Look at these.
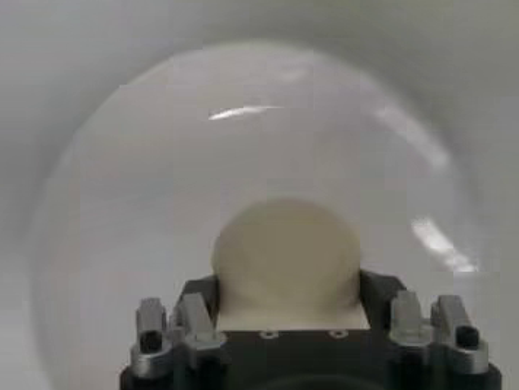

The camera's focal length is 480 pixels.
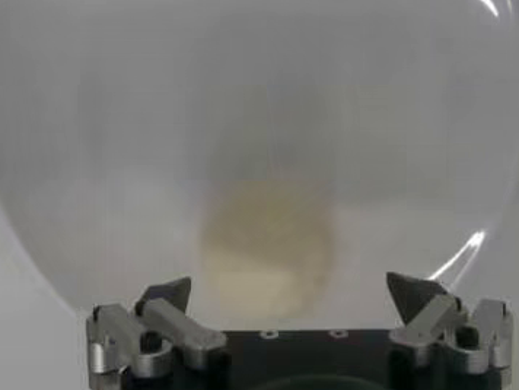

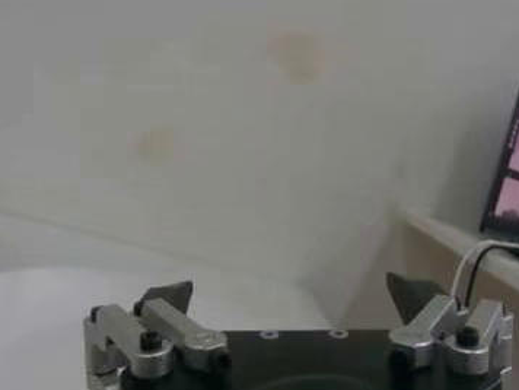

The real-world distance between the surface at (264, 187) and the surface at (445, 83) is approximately 313 millimetres.
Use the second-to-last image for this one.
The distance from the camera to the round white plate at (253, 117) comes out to 278 millimetres.
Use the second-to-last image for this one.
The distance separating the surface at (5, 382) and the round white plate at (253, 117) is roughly 200 millimetres.
